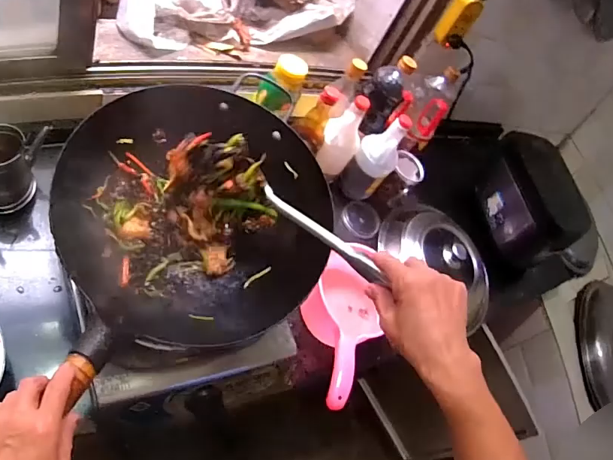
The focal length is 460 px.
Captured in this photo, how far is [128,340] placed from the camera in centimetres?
50.7

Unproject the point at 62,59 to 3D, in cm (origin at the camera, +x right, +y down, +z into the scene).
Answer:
(-39.1, -29.0, 65.1)

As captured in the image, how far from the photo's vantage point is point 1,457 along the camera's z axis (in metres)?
0.261

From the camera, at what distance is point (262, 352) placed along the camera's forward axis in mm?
602

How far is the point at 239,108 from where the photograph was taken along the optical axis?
64.2cm

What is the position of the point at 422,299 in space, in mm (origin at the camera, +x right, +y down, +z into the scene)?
(106, 60, 402)

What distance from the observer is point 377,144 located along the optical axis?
34.43 inches

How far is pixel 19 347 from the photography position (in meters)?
0.552

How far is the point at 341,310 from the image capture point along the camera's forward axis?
2.610 ft

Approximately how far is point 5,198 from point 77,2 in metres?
0.339

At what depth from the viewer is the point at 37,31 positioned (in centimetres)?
62.3

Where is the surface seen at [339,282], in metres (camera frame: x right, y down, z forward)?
(0.065, 0.099, 0.879)

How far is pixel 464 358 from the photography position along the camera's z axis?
15.26 inches
